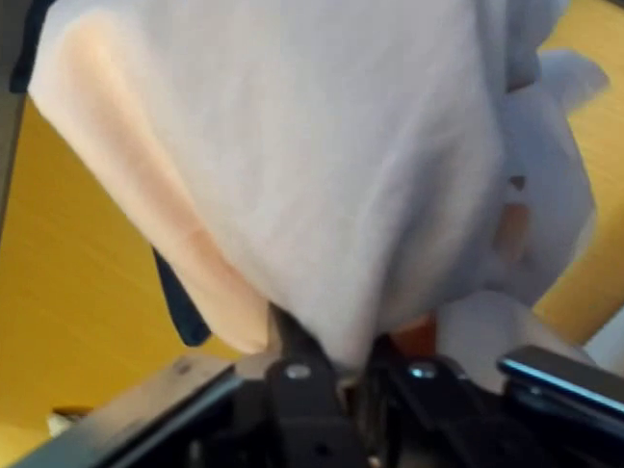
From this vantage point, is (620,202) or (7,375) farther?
(7,375)

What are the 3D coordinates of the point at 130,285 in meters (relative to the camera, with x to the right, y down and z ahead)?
(-0.171, 0.048, 0.650)

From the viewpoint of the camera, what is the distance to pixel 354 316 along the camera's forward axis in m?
0.142

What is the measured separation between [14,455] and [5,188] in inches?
15.95

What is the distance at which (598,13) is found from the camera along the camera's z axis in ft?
1.434

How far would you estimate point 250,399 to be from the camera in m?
0.122

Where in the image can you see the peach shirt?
(299, 107)

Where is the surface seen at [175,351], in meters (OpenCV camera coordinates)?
(-0.133, 0.114, 0.673)

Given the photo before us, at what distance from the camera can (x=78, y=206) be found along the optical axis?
625 mm

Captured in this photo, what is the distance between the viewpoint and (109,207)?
0.615 metres

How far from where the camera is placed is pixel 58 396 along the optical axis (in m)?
0.766

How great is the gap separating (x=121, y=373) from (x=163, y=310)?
11.1cm

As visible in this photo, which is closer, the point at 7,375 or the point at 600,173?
the point at 600,173

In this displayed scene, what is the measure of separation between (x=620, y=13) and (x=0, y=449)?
81.9 cm

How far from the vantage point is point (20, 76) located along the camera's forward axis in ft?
1.829

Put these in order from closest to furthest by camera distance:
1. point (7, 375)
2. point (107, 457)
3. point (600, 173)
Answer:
point (107, 457) → point (600, 173) → point (7, 375)

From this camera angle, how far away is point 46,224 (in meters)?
0.649

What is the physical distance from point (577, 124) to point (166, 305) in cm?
37.1
